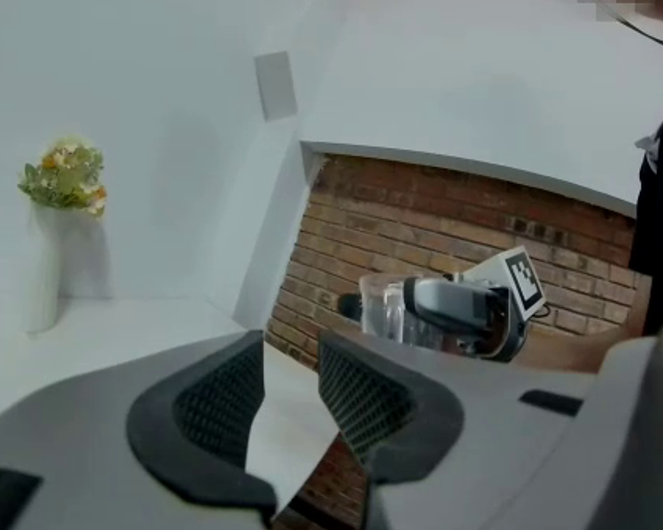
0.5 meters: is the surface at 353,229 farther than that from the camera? yes
